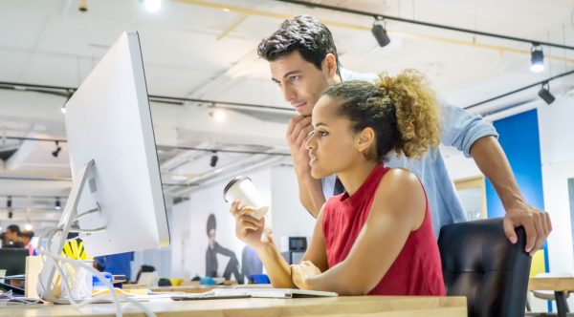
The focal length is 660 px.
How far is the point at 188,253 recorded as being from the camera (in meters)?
18.7

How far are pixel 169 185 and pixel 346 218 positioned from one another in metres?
17.9

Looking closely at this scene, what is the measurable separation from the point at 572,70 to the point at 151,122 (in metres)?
8.61

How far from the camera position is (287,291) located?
1.15m

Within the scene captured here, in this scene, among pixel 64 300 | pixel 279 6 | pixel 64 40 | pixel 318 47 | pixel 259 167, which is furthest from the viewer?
pixel 259 167

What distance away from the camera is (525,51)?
7.50 m

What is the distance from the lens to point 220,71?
8.84m

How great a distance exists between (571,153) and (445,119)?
7.99m

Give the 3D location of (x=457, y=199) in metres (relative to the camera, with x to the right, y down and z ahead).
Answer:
(0.52, 0.12, 2.00)

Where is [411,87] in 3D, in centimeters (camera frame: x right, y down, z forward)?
(31, -18, 164)

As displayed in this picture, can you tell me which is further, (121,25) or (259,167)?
(259,167)

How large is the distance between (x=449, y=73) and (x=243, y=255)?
24.2 feet

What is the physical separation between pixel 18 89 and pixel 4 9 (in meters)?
2.90

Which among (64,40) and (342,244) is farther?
(64,40)

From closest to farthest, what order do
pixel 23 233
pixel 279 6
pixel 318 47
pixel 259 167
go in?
pixel 318 47, pixel 279 6, pixel 23 233, pixel 259 167

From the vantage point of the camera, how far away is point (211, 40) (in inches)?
296

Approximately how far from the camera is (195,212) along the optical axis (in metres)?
18.0

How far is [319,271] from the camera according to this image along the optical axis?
160 cm

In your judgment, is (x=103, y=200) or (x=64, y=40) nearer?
(x=103, y=200)

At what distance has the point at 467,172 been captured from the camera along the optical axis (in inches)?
440

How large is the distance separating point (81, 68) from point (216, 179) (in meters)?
9.00

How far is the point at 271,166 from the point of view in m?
14.6

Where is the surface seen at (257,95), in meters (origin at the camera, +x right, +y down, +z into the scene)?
(-0.44, -0.95, 10.05)
